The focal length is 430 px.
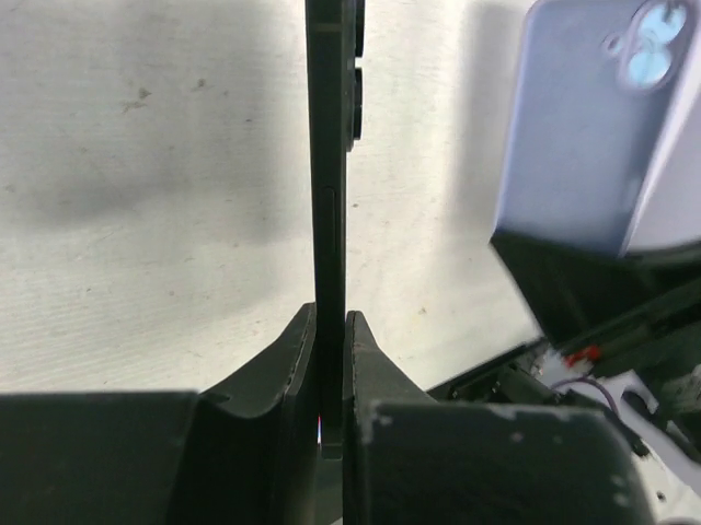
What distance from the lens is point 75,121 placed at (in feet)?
0.52

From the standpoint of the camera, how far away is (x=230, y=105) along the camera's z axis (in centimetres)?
19.1

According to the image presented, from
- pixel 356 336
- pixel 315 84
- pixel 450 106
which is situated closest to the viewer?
pixel 315 84

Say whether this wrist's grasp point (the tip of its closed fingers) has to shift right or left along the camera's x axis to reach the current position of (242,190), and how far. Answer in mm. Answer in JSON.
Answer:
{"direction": "left", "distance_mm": 47}

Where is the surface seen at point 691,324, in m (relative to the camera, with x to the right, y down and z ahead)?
(0.171, 0.028, 0.212)

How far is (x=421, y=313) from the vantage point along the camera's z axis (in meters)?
0.36

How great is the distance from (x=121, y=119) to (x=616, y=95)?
0.24 meters

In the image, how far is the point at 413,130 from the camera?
0.27m

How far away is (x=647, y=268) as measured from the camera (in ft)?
0.76

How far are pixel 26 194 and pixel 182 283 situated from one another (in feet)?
0.25

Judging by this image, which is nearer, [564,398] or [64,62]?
[64,62]

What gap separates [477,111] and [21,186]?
0.851 ft

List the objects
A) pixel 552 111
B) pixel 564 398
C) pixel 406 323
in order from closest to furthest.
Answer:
pixel 552 111 → pixel 406 323 → pixel 564 398

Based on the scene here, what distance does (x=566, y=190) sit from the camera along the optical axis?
0.26m

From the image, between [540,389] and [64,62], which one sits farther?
[540,389]

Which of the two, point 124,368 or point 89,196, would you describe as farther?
point 124,368

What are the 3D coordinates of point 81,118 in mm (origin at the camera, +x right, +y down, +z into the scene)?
(-100, -56, 160)

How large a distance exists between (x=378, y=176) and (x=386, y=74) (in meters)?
0.06

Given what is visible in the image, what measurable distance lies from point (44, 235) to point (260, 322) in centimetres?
12.1

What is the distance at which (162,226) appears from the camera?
0.646 ft

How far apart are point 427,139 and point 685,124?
0.51m

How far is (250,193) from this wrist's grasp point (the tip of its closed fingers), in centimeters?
9.7

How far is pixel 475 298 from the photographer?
41.0 centimetres

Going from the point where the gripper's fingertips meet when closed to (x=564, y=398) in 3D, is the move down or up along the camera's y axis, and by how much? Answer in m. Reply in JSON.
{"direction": "down", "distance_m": 0.126}

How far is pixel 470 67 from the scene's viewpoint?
0.883 ft

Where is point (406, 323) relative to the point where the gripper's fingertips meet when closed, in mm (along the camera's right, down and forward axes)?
(53, 29, 206)

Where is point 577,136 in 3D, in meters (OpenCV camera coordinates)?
(0.129, -0.074, 0.241)
